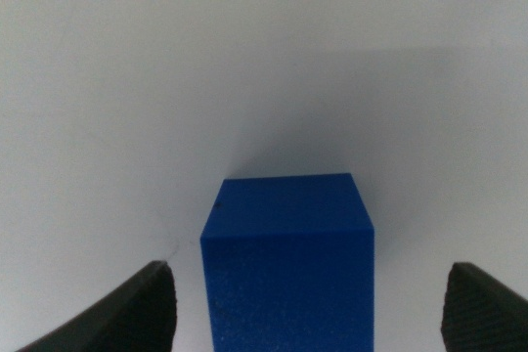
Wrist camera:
How far is the blue cube from my fingertips?

roughly 0.02 m

